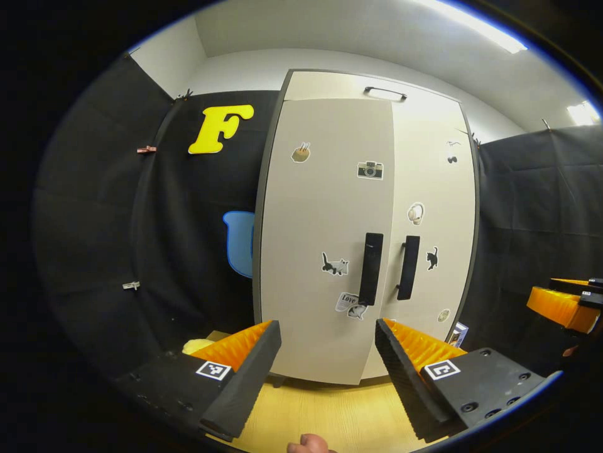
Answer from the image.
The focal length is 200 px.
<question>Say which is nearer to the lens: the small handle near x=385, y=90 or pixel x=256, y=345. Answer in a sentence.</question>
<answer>Pixel x=256, y=345 is nearer the lens.</answer>
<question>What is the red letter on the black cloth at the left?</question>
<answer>The letter is yellow, an F.</answer>
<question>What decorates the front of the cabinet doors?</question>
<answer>Small stickers, including cats.</answer>
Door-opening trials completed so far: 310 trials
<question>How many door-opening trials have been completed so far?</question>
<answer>So far, 310 trials have been completed.</answer>
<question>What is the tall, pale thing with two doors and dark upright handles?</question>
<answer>It is a cabinet or wardrobe.</answer>
